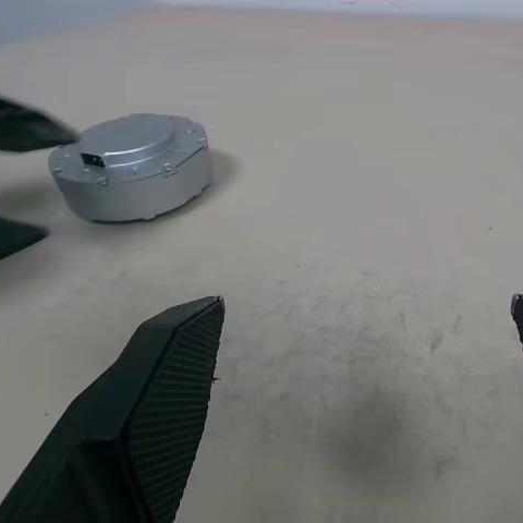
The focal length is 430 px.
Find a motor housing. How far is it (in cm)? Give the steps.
Position in the image: (137, 189)
Opposite edges: (61, 192), (207, 144)
Span in pixels = sqrt((207 - 61)**2 + (192 - 144)**2) = 154 px
True span ~ 8.5 cm
Distance from the camera = focal length * true span / span in pixels = 430 * 8.5 / 154 = 23.7 cm
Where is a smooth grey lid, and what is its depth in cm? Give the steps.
Position in the image: (129, 140)
Opposite edges: (81, 152), (174, 128)
Span in pixels = sqrt((174 - 81)**2 + (152 - 128)**2) = 96 px
True span ~ 5.1 cm
Distance from the camera = focal length * true span / span in pixels = 430 * 5.1 / 96 = 22.8 cm
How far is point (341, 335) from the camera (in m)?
0.181
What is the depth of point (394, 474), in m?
0.137
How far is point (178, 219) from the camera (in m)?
0.251
